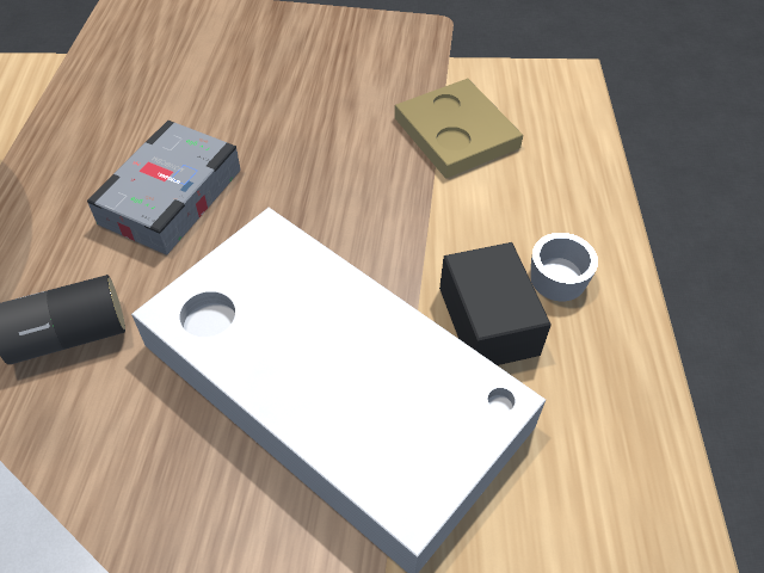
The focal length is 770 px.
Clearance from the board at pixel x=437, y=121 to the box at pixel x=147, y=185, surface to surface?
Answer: Roughly 5 inches.
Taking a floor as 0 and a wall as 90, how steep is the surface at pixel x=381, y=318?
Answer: Roughly 0 deg.
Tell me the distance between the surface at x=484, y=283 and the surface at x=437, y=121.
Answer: Roughly 6 inches.
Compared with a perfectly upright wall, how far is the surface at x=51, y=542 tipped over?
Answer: Roughly 90 deg.
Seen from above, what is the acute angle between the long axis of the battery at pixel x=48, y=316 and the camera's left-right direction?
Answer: Roughly 20 deg.
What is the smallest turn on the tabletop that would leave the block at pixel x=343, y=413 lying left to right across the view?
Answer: Roughly 40 deg.
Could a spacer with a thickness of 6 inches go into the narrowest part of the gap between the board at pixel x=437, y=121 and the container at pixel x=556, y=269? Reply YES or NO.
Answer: NO.
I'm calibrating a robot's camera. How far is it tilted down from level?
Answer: Roughly 53 deg.
